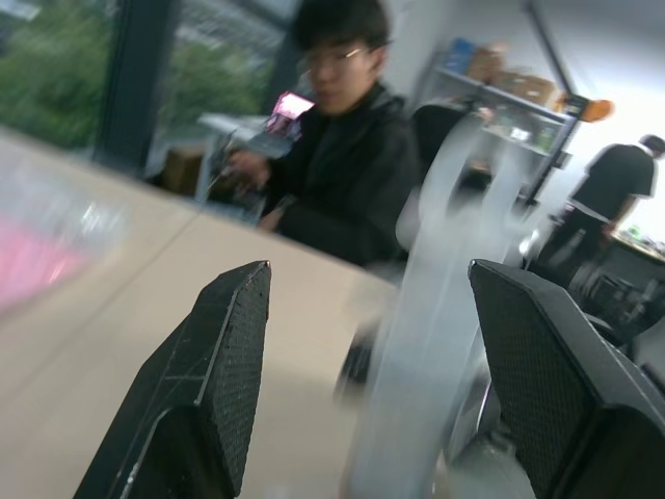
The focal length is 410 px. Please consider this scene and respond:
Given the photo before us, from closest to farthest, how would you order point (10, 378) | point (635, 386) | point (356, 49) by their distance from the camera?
point (635, 386) < point (10, 378) < point (356, 49)

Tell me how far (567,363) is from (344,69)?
91.4 cm

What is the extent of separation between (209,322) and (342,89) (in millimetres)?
913

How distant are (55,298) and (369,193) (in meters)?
0.638

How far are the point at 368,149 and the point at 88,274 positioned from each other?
636mm

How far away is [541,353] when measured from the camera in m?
0.068

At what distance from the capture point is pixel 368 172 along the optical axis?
0.905m

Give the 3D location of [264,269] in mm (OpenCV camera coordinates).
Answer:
(-16, 4, 98)

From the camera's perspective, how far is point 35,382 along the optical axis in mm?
315

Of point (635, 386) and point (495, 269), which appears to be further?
point (495, 269)

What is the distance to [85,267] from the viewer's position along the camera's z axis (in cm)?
44.7

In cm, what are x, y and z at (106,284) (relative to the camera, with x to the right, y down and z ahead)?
(-25.1, 3.6, 44.8)

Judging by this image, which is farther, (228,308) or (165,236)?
(165,236)

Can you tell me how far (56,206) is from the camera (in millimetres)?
477

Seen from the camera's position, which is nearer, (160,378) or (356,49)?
(160,378)

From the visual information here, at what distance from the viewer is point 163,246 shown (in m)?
0.561

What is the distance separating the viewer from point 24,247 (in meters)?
0.406

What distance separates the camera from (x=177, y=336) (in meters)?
0.068

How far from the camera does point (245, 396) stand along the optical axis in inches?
2.97

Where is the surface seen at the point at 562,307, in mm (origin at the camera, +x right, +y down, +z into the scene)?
(41, 10, 72)

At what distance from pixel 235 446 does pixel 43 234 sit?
47.4cm

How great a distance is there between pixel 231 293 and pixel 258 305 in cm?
1.4

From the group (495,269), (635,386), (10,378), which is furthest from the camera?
(10,378)
